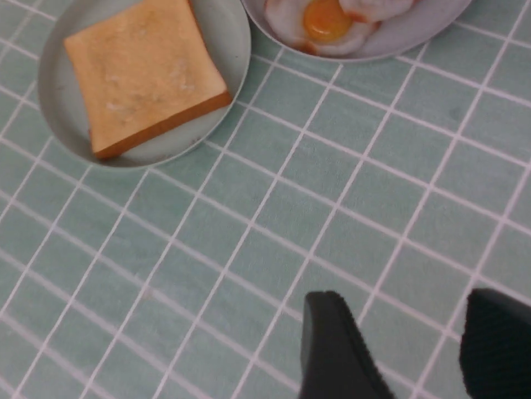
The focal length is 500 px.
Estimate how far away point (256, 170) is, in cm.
38.3
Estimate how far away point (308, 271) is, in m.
0.35
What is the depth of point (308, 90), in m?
0.39
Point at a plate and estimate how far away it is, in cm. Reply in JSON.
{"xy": [222, 18], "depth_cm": 42.0}
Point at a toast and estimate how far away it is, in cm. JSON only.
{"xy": [150, 81], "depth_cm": 40.6}
